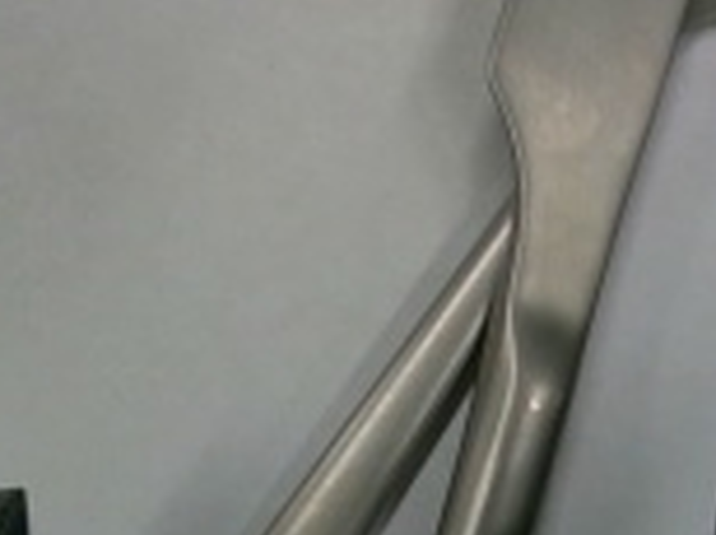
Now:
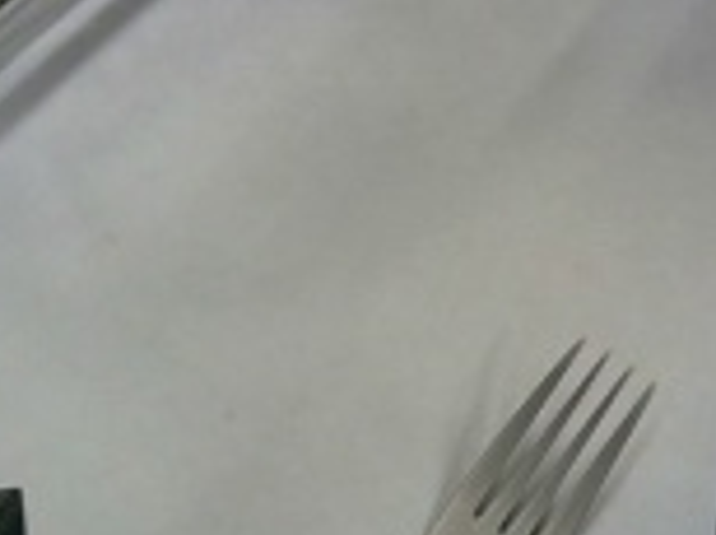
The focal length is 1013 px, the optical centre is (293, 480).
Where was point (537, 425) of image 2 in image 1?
out of view
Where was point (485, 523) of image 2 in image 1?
out of view
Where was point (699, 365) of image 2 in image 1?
out of view
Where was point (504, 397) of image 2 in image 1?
out of view
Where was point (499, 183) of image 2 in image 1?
out of view
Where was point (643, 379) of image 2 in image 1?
out of view
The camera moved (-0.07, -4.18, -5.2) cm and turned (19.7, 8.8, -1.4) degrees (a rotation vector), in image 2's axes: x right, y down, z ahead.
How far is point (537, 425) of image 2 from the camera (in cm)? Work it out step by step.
In image 1: out of view, so can't triangulate
Depth by eye ≈ 21.5 cm
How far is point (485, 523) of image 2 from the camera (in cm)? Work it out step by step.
In image 1: out of view, so can't triangulate
Depth by eye ≈ 20.5 cm
